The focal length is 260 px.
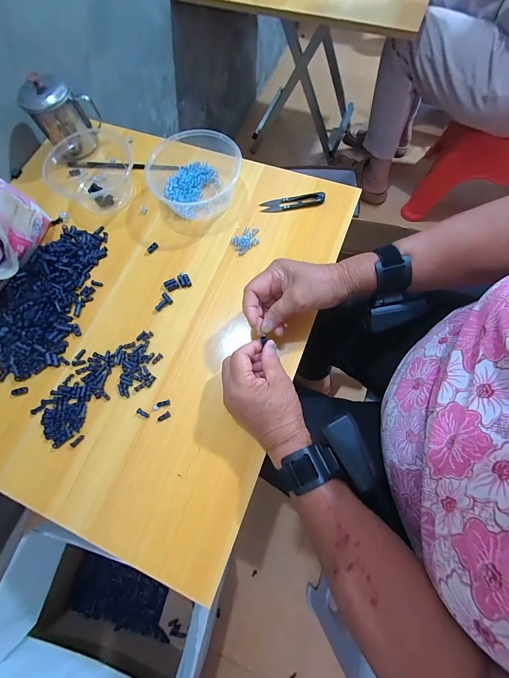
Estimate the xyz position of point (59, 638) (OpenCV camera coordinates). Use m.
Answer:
(-0.454, 0.698, 0.610)

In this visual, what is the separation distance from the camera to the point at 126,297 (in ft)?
1.276

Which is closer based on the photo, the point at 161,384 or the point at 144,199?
the point at 161,384

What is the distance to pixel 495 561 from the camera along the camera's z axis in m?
0.150

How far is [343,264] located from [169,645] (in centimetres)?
95.6

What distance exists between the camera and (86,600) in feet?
2.311

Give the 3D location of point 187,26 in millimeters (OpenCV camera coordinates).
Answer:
(-184, -854, 717)

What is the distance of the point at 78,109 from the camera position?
0.434m

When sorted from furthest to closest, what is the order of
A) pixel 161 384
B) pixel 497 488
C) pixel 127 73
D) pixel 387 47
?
1. pixel 387 47
2. pixel 127 73
3. pixel 161 384
4. pixel 497 488

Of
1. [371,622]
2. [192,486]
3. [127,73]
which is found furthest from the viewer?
[127,73]

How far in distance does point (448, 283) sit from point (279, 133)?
1087 mm

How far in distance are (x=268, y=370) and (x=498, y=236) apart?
0.264 metres

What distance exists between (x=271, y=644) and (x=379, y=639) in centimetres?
71.5

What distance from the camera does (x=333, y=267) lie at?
30.2cm

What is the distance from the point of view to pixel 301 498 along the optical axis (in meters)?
0.248

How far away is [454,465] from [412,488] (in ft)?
0.251

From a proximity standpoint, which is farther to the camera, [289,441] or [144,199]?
[144,199]

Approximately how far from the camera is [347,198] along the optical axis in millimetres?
426

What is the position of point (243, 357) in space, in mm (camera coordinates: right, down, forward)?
(-12, 21, 299)

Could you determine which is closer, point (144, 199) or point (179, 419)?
point (179, 419)

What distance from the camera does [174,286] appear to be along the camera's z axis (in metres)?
0.389

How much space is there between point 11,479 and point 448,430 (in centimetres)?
48.3

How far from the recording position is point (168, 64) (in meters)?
0.685
